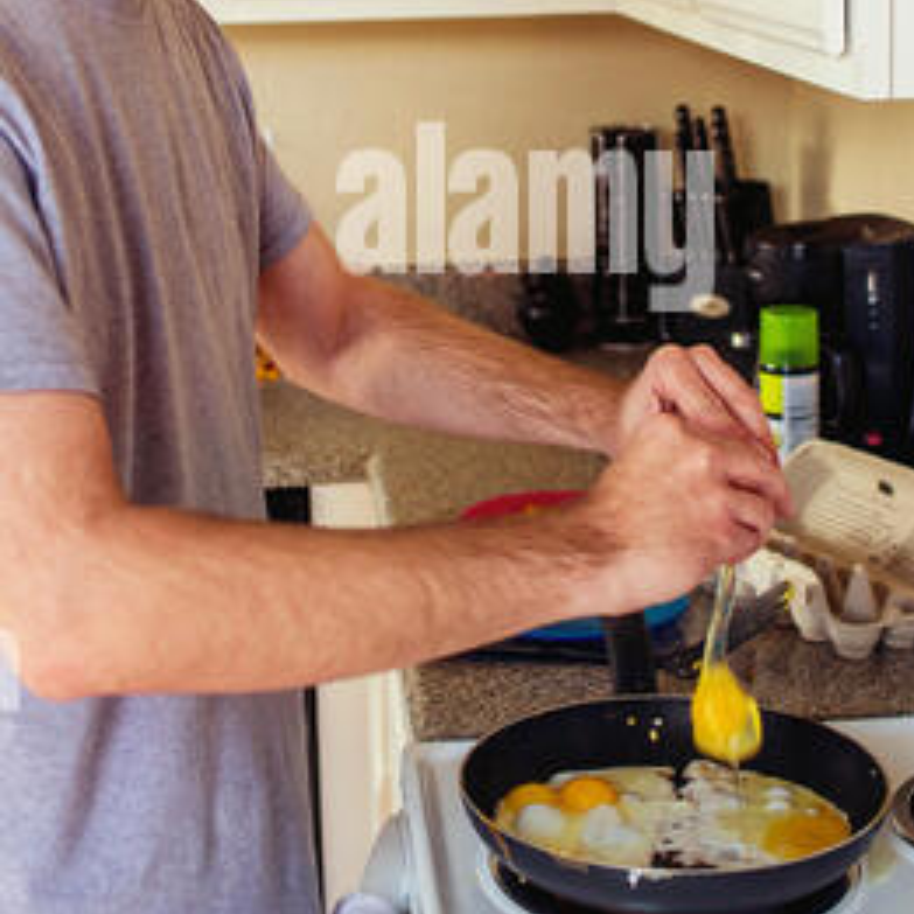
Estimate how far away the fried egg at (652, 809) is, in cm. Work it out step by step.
Edges: (494, 824), (848, 818)
Real size ≈ 24.3 cm
Size in pixels = √((848 - 494)² + (824 - 818)²) = 354 px
Focal length ≈ 1960 px
Distance from the camera = focal length × real size / size in pixels = 1960 × 24.3 / 354 = 134.5 cm
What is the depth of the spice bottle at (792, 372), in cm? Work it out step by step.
Edges: (786, 305), (785, 458)
Real size ≈ 16.2 cm
Size in pixels = √((786 - 785)² + (458 - 305)²) = 153 px
Distance from the camera = focal length × real size / size in pixels = 1960 × 16.2 / 153 = 207.5 cm
